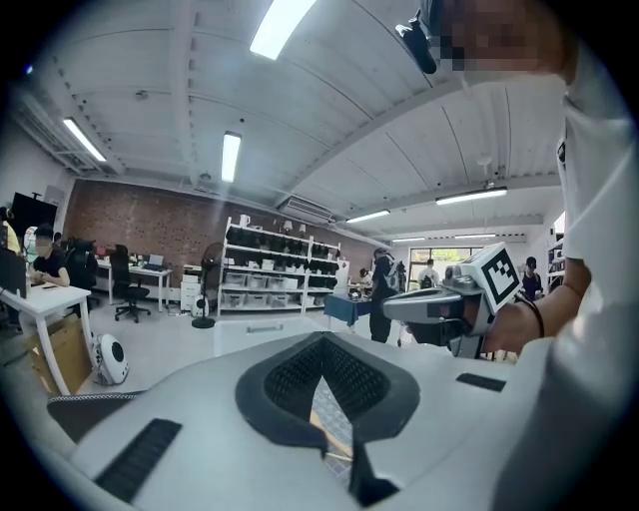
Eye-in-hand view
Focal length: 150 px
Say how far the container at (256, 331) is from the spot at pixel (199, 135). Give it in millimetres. Around 2760 mm
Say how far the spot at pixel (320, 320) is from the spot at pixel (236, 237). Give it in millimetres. Around 2654 mm
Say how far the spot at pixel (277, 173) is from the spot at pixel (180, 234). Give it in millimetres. Around 2541 mm
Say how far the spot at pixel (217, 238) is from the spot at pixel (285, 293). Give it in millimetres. Around 2129 mm
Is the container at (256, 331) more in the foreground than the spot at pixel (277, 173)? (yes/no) Yes
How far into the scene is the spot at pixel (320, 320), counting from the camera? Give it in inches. Around 132.5 in
